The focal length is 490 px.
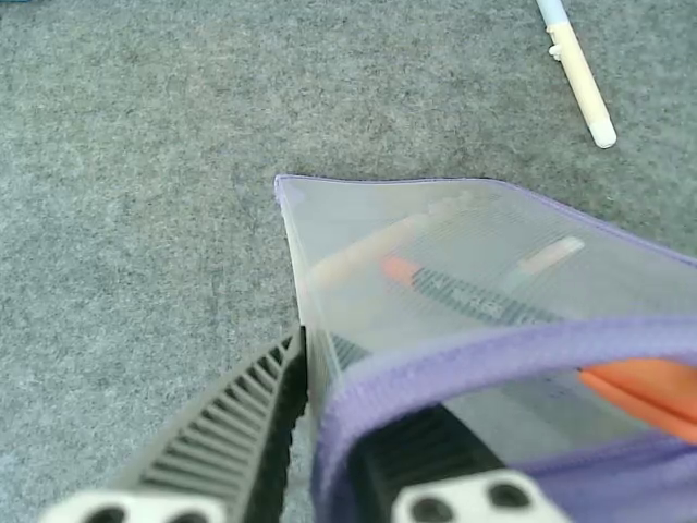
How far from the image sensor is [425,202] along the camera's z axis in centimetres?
26.1

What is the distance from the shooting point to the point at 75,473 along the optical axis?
26.7 centimetres

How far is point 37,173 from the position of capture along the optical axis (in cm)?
30.3

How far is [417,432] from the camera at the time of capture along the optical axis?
0.284 feet

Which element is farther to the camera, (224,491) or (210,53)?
(210,53)

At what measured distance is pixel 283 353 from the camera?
12.3cm

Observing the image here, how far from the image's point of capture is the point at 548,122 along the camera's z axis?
0.293 metres

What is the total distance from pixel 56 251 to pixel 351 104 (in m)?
0.197

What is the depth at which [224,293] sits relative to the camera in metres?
0.282

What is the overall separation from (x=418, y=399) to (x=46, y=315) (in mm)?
272

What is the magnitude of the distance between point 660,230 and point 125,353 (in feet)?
1.012

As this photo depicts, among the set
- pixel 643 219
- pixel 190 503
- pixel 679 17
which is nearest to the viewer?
pixel 190 503

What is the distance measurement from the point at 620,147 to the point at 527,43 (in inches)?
3.33

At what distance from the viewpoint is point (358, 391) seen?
0.286 ft

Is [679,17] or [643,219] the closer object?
[643,219]

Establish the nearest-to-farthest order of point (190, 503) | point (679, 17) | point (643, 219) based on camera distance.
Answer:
point (190, 503) → point (643, 219) → point (679, 17)

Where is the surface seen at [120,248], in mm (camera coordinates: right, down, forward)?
(-133, -8, 290)

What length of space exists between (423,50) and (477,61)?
0.034m

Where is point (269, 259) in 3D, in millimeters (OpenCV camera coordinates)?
(-44, -1, 284)

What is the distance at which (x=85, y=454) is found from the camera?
269 mm

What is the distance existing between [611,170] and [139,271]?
279 mm

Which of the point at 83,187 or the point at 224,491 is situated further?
the point at 83,187

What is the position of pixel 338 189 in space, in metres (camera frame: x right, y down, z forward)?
(-0.005, -0.042, 0.284)
